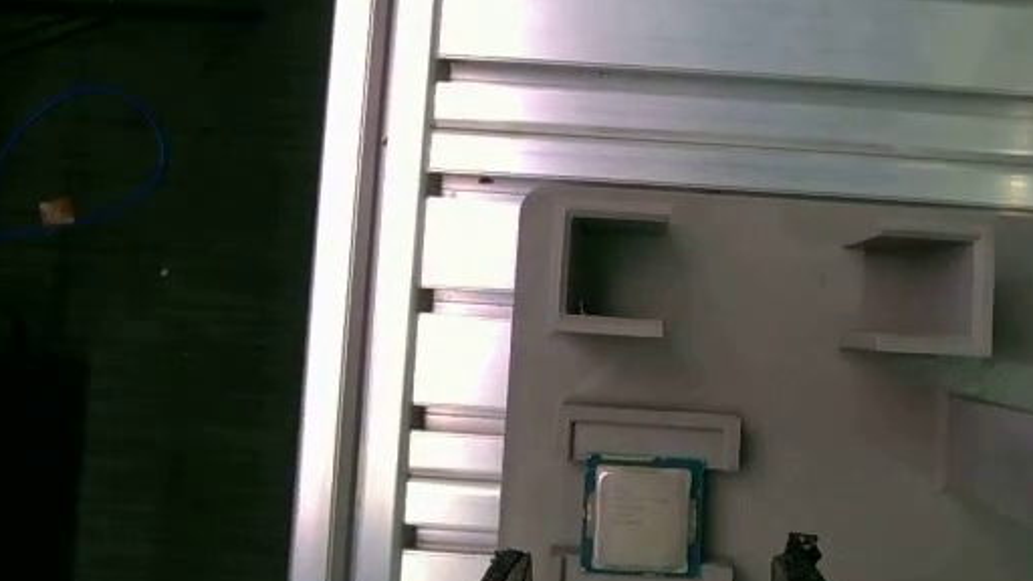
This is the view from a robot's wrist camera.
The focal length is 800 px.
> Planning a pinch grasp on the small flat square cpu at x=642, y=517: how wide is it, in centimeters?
3.8cm.
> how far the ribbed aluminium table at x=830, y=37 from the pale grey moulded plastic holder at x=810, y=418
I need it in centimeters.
13.1cm.
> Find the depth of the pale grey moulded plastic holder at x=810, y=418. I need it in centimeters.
26.4cm.
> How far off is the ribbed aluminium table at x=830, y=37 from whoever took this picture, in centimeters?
27.8cm.
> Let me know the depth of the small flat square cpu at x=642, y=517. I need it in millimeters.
249mm.
